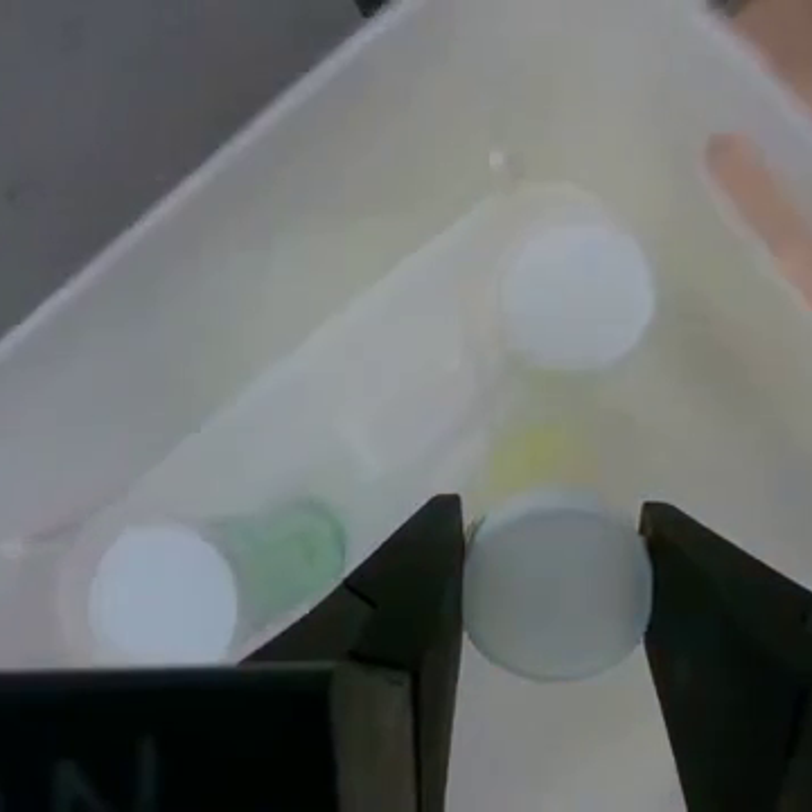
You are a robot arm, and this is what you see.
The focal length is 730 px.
The white cap has a width of 2.5 centimeters.
Comparing the white-capped vial with the white cap, the object at greater depth is the white cap.
The white-capped vial located at (555,589) and the white cap located at (574,298) are 5.0 centimeters apart.
